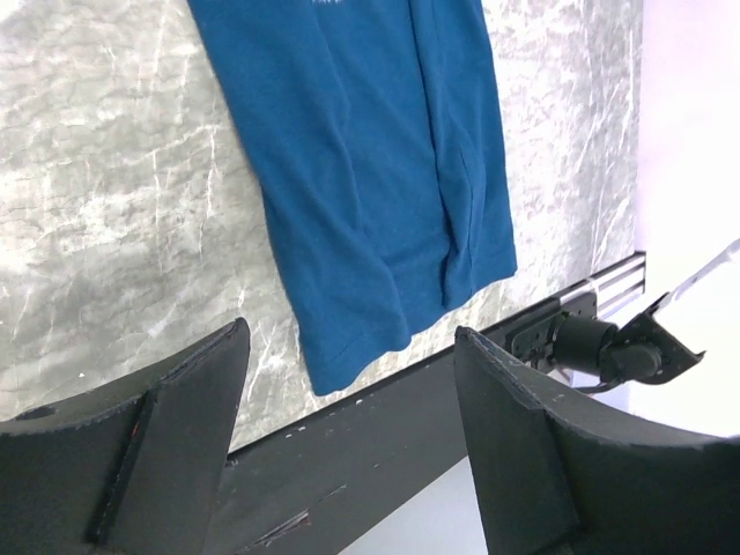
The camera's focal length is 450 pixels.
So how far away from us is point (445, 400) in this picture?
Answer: I'd estimate 42.3 cm.
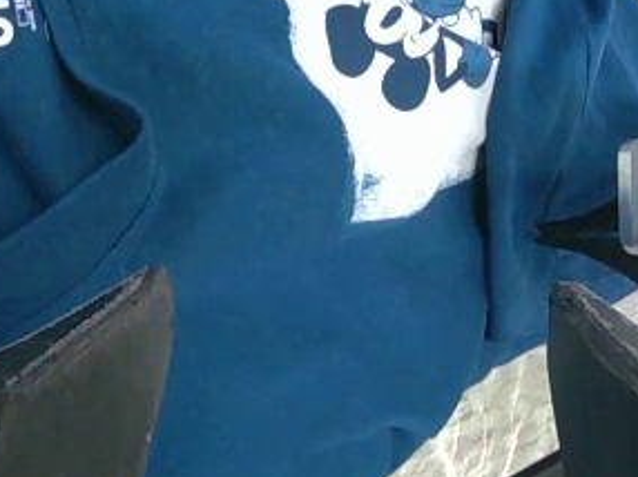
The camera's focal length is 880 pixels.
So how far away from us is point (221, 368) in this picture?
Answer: I'd estimate 29.1 cm.
